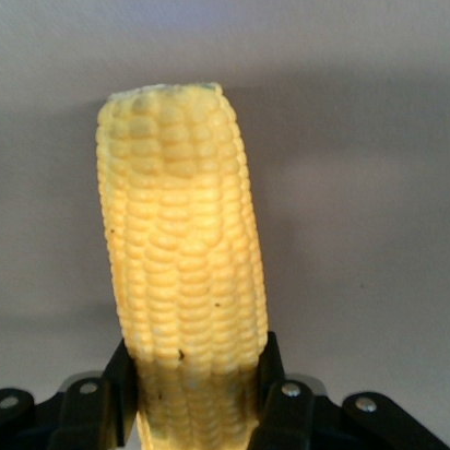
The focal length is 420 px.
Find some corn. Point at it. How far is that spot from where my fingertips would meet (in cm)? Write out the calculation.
Where the fingertips would meet: at (203, 355), depth ≈ 16.4 cm
Corn: at (180, 229), depth ≈ 11.8 cm
Forward = object depth − fingertip depth = 11.8 − 16.4 = -4.6 cm
Right of the fingertips ≈ -0.3 cm
Down from the fingertips ≈ -5.2 cm
Total distance = √(forward² + right² + down²) = √((-4.6)² + (-0.3)² + (-5.2)²) = 6.9 cm
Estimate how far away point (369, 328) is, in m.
0.18
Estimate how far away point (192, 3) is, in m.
0.13
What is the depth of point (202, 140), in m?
0.12
